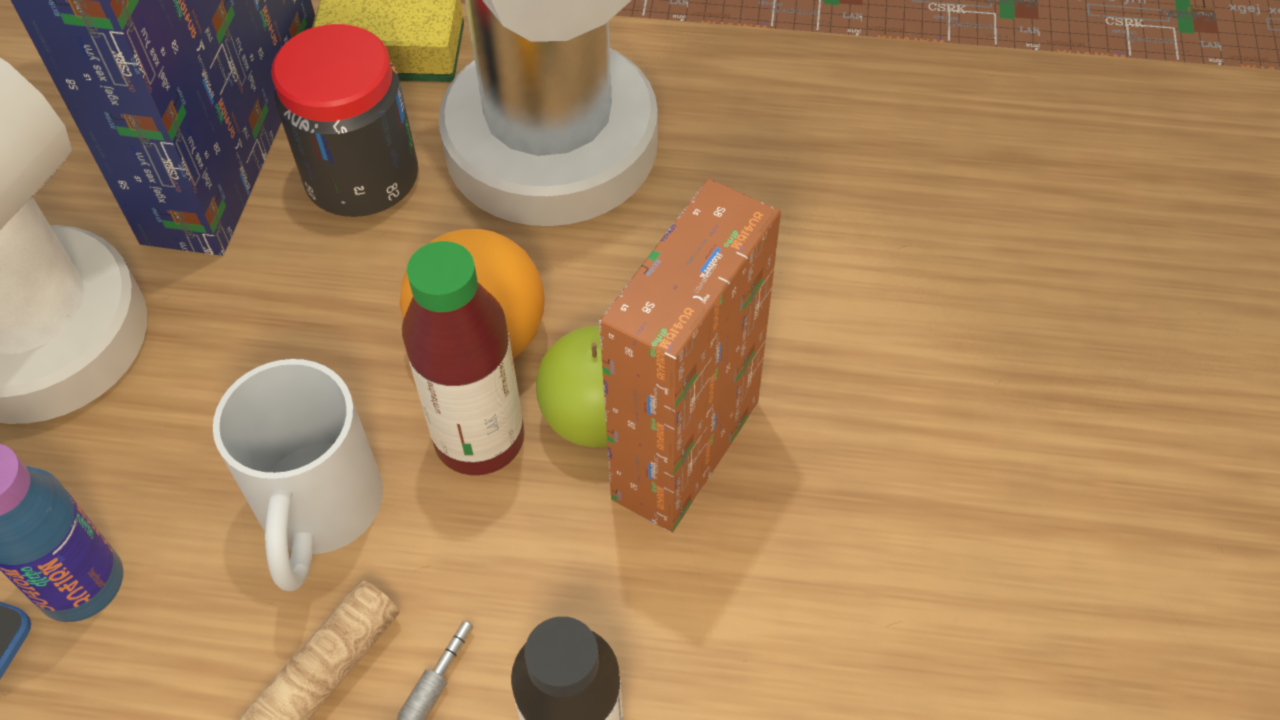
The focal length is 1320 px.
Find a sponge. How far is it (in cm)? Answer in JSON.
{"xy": [406, 32], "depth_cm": 83.2}
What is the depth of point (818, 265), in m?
0.77
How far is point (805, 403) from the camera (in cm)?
71.7
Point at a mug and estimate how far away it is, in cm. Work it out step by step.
Pixel: (289, 436)
Edge pixels: (260, 366), (337, 548)
Size in the image = sqrt((337 - 260)**2 + (548 - 366)**2) = 198 px
Actual size ~ 10.1 cm
Distance from the camera = focal length * actual size / size in the image = 1320 * 10.1 / 198 = 67.3 cm
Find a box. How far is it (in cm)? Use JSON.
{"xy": [687, 351], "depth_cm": 55.0}
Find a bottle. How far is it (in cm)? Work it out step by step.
Pixel: (461, 361)
Edge pixels: (412, 370), (509, 345)
Size in the image = sqrt((509 - 412)**2 + (370 - 345)**2) = 100 px
Actual size ~ 4.7 cm
Distance from the camera = focal length * actual size / size in the image = 1320 * 4.7 / 100 = 62.0 cm
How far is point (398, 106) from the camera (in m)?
0.75
